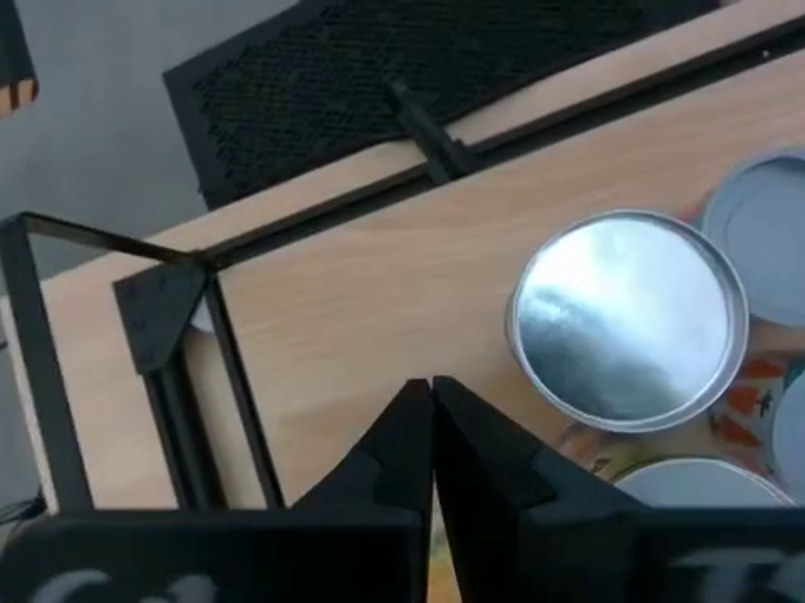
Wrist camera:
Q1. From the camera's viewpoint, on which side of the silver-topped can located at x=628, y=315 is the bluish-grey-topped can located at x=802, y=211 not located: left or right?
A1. left

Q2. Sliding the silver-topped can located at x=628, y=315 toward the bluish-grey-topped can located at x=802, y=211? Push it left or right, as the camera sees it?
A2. right

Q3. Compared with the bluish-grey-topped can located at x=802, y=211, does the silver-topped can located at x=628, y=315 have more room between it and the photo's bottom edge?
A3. no

